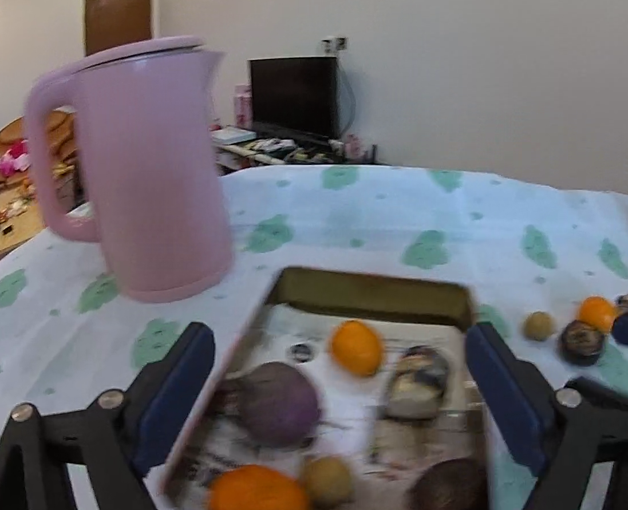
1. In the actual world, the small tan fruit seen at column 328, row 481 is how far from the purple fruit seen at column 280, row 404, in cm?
I get 4.8 centimeters.
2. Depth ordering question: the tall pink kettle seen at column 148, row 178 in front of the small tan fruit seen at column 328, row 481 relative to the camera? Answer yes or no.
No.
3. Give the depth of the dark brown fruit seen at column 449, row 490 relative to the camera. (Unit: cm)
The depth is 13.5 centimeters.
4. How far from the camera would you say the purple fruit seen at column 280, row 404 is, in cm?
About 16.8 centimeters from the camera.
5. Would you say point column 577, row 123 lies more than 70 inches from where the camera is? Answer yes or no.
No.
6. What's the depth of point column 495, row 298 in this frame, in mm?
About 297 millimeters from the camera.
